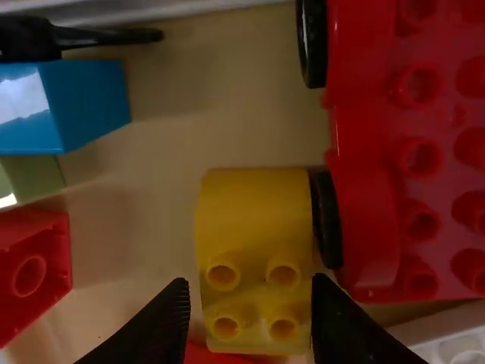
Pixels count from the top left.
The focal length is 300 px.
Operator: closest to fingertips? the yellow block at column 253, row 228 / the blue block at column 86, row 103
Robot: the yellow block
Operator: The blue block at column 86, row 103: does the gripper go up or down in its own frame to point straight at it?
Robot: up
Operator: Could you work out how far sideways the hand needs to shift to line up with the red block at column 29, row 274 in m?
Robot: left by 0.074 m
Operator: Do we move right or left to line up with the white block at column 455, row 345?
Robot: right
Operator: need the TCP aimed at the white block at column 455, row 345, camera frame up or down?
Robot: down
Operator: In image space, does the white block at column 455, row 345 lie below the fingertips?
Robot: yes
